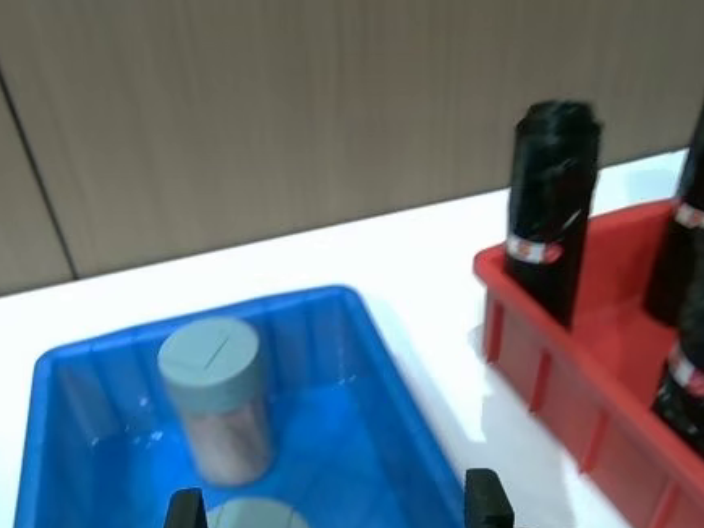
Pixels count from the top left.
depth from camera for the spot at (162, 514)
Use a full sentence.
The distance from the camera to the spot at (162, 514) is 313 mm.
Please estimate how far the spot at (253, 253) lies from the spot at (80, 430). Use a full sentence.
The direct distance between the spot at (253, 253) and the spot at (80, 430) works out to 229 mm.
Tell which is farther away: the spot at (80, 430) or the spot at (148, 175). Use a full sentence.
In terms of distance to the camera, between the spot at (80, 430) and the spot at (148, 175) the larger belongs to the spot at (148, 175).
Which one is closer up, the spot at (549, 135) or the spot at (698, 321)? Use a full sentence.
In this photo, of the spot at (549, 135) and the spot at (698, 321), the one closer to the camera is the spot at (698, 321).
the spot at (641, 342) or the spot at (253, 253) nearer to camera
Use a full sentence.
Of the spot at (641, 342) and the spot at (253, 253), the one in front from the camera's view is the spot at (641, 342).
